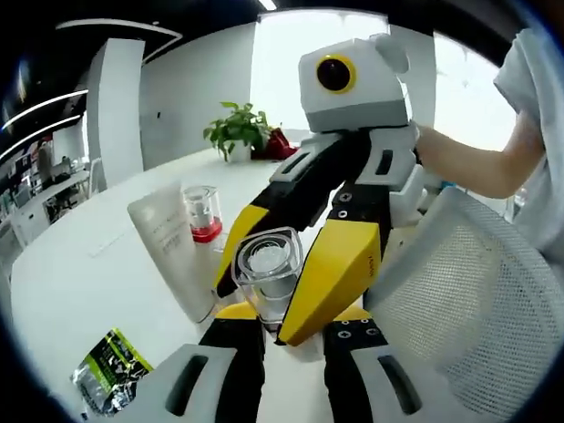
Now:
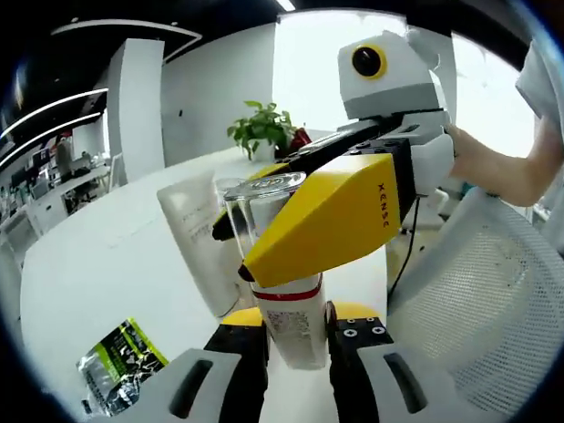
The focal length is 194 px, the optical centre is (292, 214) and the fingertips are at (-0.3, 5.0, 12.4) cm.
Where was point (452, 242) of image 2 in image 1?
[430, 239]
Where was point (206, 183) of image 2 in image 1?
[174, 194]
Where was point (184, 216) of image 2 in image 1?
[154, 229]
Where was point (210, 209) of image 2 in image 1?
[179, 219]
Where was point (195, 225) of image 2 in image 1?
[165, 236]
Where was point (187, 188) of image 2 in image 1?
[155, 201]
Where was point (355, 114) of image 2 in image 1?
[319, 127]
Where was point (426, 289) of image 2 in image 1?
[407, 283]
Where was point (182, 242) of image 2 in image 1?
[155, 254]
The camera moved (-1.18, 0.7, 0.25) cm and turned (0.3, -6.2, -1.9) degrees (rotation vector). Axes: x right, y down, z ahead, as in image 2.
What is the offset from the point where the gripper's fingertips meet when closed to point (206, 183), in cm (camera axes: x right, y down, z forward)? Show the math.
Same point in image 1: (174, 194)
Lens distortion: large, but it has little effect on this depth
Corrected for the turn = (174, 194) rotated by (-0.3, 6.2, 1.9) degrees = (202, 193)
Disparity in y = 193 - 183 = 10 px
Pixels from centre = 193 - 214 = -21 px
Depth = (focal length * move down - pixels from centre * move ahead) / disparity = (194 * 0.7 - (-21) * 0.25) / 10 = (135.8 - (-5.25)) / 10 = 141.05 / 10 = 14.1 cm
Right of the camera ~ -6.8 cm
Down from the camera ~ -2.4 cm
From the fingertips = (right, down, depth) - fingertips = (-6.8, -2.4, 14.1) - (-0.3, 5.0, 12.4) = (-6.5, -7.4, 1.7) cm
Between the fingers? no
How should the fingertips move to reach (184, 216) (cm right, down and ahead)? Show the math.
Same point in image 1: (154, 229)
Lens distortion: too large to triangulate
Estimated depth ~ 13.1 cm
Right of the camera ~ -8.3 cm
Down from the camera ~ 0.2 cm
From the fingertips = (right, down, depth) - fingertips = (-8.3, 0.2, 13.1) - (-0.3, 5.0, 12.4) = (-8.0, -4.8, 0.7) cm
Between the fingers? no
